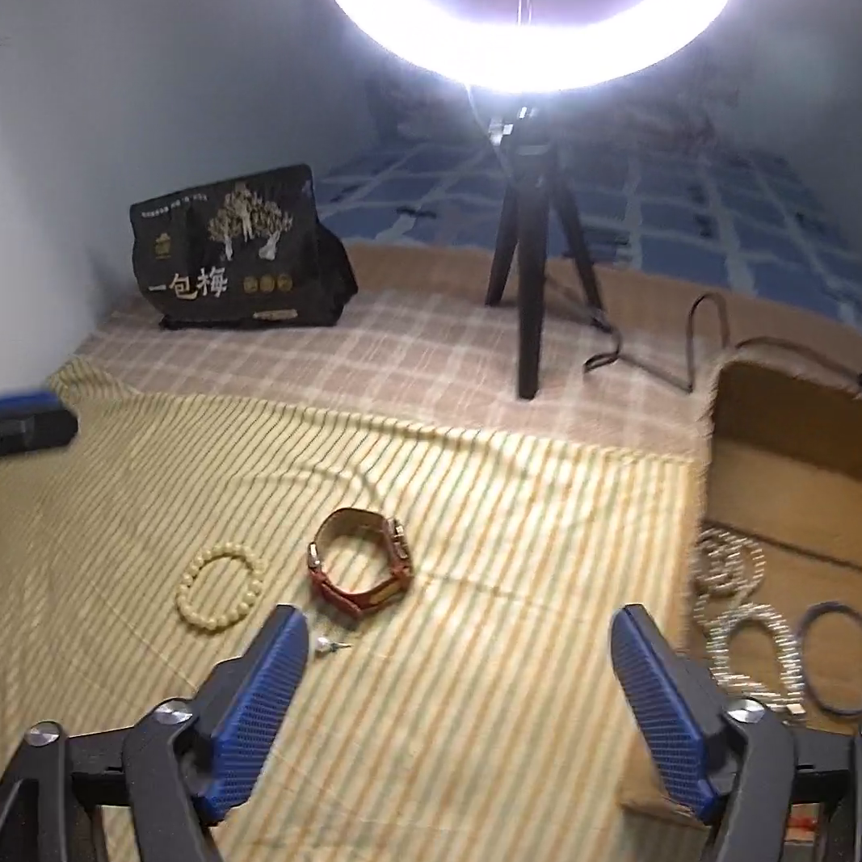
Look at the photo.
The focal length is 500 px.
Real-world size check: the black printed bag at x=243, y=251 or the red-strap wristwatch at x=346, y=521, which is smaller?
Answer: red-strap wristwatch
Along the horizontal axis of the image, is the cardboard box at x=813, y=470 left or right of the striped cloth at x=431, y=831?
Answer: right
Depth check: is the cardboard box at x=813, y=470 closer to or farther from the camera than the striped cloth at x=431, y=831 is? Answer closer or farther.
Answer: farther
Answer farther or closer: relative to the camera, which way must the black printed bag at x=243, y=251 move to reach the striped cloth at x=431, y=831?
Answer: closer
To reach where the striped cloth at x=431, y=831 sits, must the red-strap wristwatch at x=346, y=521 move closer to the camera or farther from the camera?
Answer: closer
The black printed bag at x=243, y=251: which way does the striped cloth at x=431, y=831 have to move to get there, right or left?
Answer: left
